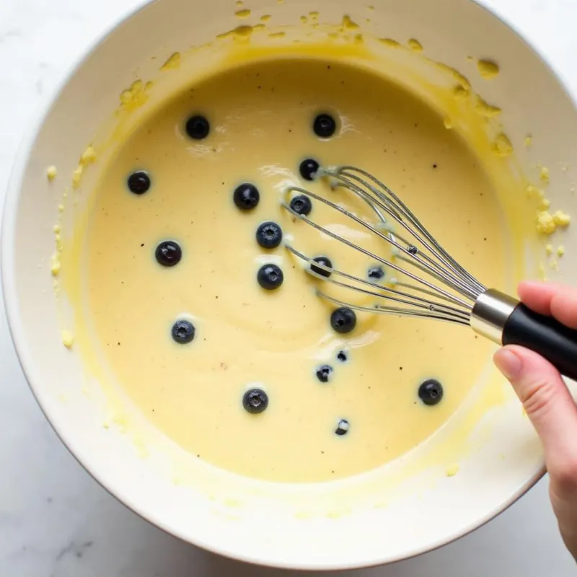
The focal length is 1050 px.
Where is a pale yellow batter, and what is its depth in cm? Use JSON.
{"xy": [291, 309], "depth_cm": 52.7}
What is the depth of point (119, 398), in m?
0.52
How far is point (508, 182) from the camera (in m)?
0.53
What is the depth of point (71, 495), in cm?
50.6
